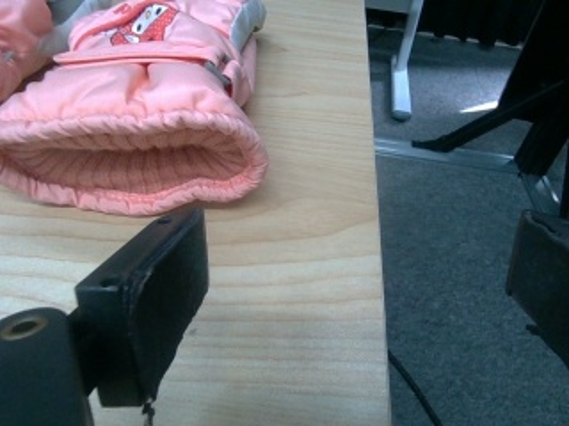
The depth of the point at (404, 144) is 1243 mm.
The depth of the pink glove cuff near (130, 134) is 135 mm.
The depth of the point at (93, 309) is 64 mm.
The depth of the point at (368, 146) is 207 mm.
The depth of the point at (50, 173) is 157 mm.
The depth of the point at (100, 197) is 160 mm.
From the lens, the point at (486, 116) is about 1107 mm away.
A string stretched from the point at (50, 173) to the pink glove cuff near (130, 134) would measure 45 mm.
